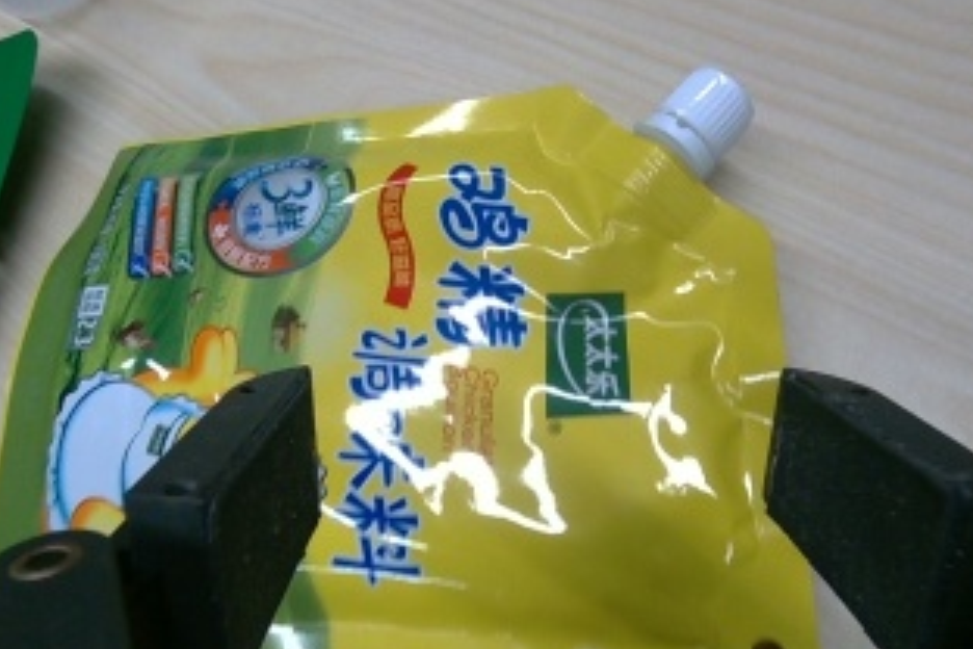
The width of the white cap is 2.0 cm.
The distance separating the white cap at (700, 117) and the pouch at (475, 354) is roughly 7.7 cm.
